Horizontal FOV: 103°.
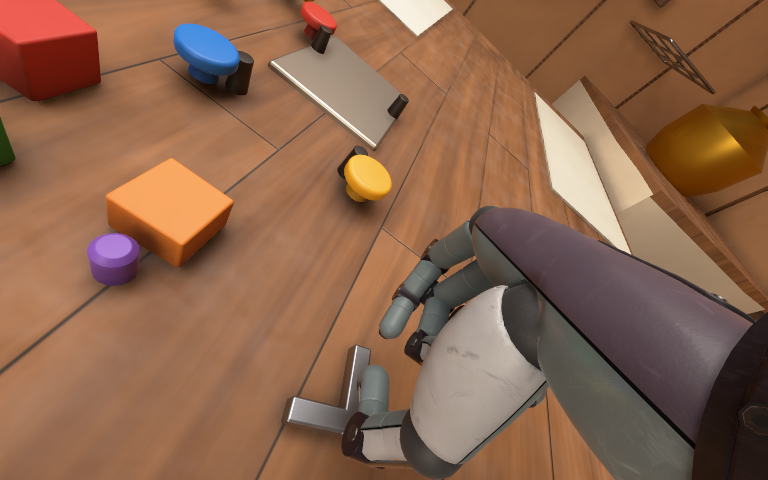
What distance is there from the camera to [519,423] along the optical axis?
28.0cm

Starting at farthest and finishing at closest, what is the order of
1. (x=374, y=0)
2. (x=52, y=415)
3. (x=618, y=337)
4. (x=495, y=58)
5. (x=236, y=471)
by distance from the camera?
1. (x=495, y=58)
2. (x=374, y=0)
3. (x=236, y=471)
4. (x=52, y=415)
5. (x=618, y=337)

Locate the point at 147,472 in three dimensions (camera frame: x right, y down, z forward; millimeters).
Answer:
(-106, 105, 139)

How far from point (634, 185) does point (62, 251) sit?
1239mm

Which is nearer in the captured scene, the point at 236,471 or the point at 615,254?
the point at 615,254

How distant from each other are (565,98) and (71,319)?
2.189m

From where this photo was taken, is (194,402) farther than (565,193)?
No

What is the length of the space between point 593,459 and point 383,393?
0.310 metres

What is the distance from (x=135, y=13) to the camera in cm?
27.2

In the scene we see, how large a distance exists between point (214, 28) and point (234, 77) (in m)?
0.095

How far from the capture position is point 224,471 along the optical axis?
15.3cm

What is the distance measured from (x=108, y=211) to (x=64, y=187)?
0.037 m

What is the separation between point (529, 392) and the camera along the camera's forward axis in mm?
77

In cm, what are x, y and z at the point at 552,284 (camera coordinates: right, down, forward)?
(4.0, 1.0, 7.3)

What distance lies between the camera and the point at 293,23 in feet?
1.385

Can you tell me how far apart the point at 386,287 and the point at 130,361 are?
0.177 metres

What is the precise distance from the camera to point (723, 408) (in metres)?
0.042

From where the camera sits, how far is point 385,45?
1.886 ft

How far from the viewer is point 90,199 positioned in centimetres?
18.0

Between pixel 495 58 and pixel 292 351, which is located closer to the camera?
pixel 292 351

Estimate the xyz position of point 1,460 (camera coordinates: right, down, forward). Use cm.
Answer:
(-14.8, 8.5, 11.9)

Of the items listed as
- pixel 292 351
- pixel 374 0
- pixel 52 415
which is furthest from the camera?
pixel 374 0

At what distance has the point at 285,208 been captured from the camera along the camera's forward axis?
0.839ft
